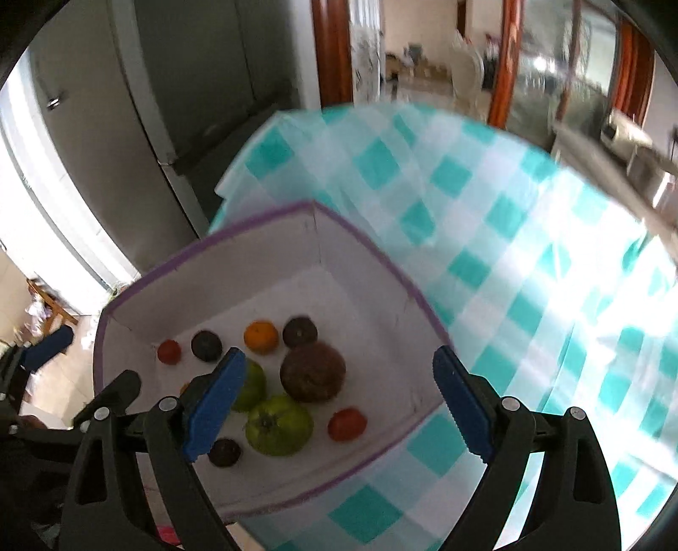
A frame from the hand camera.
I need to know which is nearer the camera, the red tomato at <347, 423> or the small red fruit at <168, 351>. The red tomato.
Any idea how wide the small orange fruit at <259, 337> is, in inches? 1.6 inches.
Find which of the small orange fruit at <259, 337> and the green fruit at <279, 427> lies farther from the camera. The small orange fruit.
